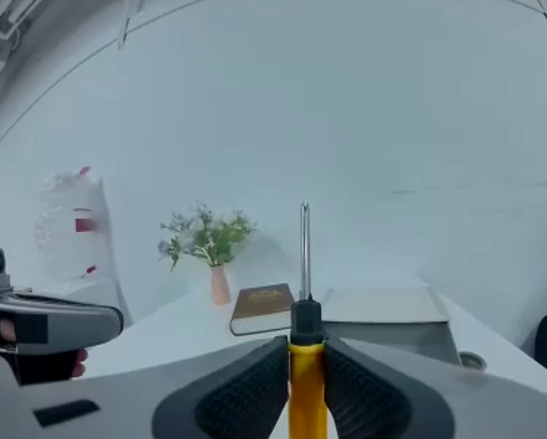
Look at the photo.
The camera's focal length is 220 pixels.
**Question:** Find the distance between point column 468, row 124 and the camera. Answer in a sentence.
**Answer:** From the lens, point column 468, row 124 is about 63.2 cm away.

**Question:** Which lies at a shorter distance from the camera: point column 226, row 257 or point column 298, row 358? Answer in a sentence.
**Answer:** Of point column 226, row 257 and point column 298, row 358, the lower depth value goes to point column 298, row 358.

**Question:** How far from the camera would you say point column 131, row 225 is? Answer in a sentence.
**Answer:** The distance between the lens and point column 131, row 225 is 95.0 cm.

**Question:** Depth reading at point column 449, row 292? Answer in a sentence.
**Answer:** The camera sees point column 449, row 292 at a depth of 64.7 cm.

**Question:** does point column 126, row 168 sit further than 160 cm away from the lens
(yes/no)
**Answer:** No

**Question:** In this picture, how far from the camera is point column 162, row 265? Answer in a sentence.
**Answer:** The distance from the camera to point column 162, row 265 is 91.2 cm.

